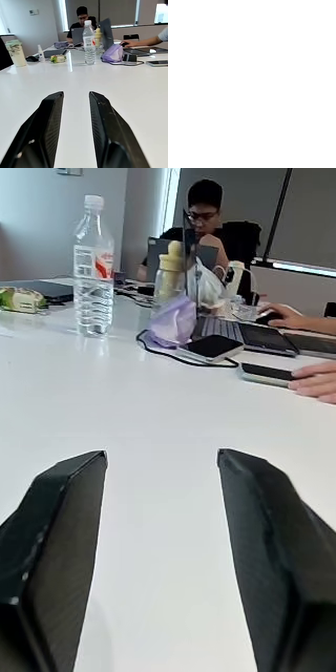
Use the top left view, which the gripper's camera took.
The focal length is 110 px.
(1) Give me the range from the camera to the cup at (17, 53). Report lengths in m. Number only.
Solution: 0.614
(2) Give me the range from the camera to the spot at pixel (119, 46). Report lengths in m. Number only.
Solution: 0.622
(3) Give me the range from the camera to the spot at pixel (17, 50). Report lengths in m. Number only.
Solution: 0.610
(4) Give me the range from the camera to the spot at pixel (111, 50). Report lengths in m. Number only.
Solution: 0.647
